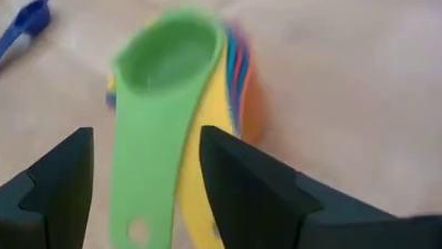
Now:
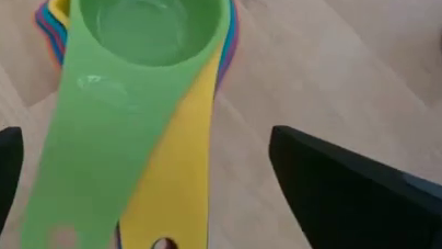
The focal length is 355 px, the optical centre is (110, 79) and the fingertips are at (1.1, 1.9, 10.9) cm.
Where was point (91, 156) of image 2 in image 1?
[139, 158]
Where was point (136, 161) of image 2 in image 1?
[171, 147]
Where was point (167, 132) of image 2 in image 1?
[194, 125]
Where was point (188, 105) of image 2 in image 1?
[206, 104]
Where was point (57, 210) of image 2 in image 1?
[127, 207]
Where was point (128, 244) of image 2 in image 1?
[194, 228]
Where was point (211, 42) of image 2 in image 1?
[212, 60]
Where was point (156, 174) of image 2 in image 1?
[193, 158]
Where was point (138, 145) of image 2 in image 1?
[171, 140]
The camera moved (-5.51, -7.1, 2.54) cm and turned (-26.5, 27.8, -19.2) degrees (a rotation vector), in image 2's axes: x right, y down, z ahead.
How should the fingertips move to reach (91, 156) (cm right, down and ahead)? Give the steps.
In image 1: (139, 158)
Lens distortion: small
Corrected for the turn = (139, 158) rotated by (26.5, -27.8, 19.2) degrees = (-43, -36)
Shift in y = -36 - 156 = -192 px
Pixels from centre = -36 - 79 = -115 px
Depth = (focal length * move down - pixels from centre * move ahead) / shift = (355 * (-7.1) - (-115) * 2.54) / (-192) = (-2520.5 - (-292.1)) / (-192) = -2228.4 / (-192) = 11.6 cm
Right of the camera = (x - centre x) * depth / focal length = (91 - 110) * 11.6 / 355 = -0.6 cm
Down from the camera = (y - centre y) * depth / focal length = (156 - 79) * 11.6 / 355 = 2.5 cm
From the fingertips = (right, down, depth) - fingertips = (-0.6, 2.5, 11.6) - (1.1, 1.9, 10.9) = (-1.7, 0.6, 0.7) cm
Would closing now pinch that exact spot? yes
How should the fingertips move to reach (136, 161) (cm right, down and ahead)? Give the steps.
In image 1: (171, 147)
Lens distortion: small
Corrected for the turn = (171, 147) rotated by (26.5, -27.8, 19.2) degrees = (-4, -35)
Shift in y = -35 - 161 = -196 px
Pixels from centre = -35 - 79 = -114 px
Depth = (focal length * move down - pixels from centre * move ahead) / shift = (355 * (-7.1) - (-114) * 2.54) / (-196) = (-2520.5 - (-289.56)) / (-196) = -2230.94 / (-196) = 11.4 cm
Right of the camera = (x - centre x) * depth / focal length = (136 - 110) * 11.4 / 355 = 0.8 cm
Down from the camera = (y - centre y) * depth / focal length = (161 - 79) * 11.4 / 355 = 2.6 cm
From the fingertips = (right, down, depth) - fingertips = (0.8, 2.6, 11.4) - (1.1, 1.9, 10.9) = (-0.3, 0.7, 0.5) cm
Would closing now pinch that exact spot? yes
